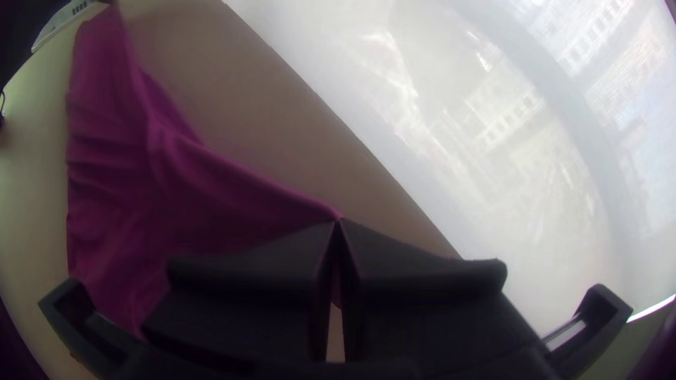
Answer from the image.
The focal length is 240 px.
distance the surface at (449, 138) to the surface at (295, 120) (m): 0.25
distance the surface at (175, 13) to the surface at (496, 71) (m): 0.58
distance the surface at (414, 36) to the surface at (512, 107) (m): 0.21
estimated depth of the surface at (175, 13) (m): 0.32
